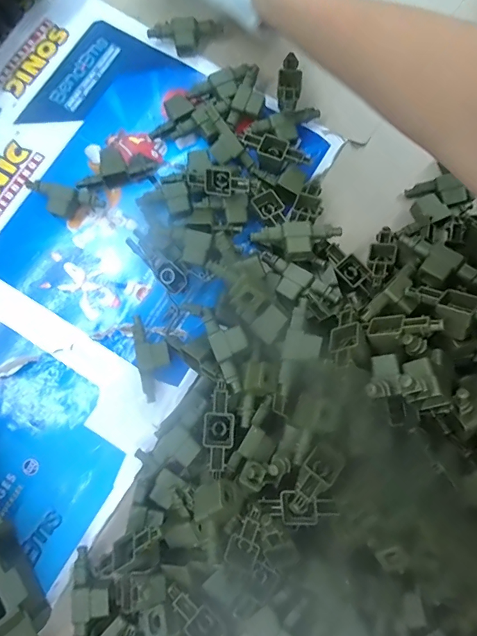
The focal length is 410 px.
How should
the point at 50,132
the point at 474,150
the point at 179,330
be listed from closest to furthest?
1. the point at 474,150
2. the point at 179,330
3. the point at 50,132

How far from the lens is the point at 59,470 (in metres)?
0.325

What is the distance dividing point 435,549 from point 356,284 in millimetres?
185

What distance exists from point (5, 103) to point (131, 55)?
125mm

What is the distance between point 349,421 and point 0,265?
12.19 inches

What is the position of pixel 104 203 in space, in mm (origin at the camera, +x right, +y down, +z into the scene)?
(-114, -97, 353)

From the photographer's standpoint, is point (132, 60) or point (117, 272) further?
point (132, 60)

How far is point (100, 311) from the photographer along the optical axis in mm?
346

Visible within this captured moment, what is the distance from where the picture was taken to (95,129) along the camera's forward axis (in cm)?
37.8

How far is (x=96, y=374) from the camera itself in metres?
0.335

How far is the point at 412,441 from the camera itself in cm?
25.8

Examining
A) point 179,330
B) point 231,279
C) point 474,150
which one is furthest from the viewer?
point 179,330

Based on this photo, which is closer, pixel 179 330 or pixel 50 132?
pixel 179 330

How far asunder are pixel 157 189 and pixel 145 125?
74 millimetres

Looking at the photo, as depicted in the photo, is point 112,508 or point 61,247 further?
point 61,247

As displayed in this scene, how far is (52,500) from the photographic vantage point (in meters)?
0.320

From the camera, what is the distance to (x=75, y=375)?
33.6cm

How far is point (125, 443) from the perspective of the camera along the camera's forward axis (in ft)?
1.066

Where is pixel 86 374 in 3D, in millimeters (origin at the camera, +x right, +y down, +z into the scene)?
(-123, 46, 336)

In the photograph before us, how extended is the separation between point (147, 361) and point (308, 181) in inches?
7.79

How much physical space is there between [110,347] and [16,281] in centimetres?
10.0

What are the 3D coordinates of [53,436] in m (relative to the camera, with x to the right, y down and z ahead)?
(-0.145, 0.093, 0.324)

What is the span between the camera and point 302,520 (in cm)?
26.7
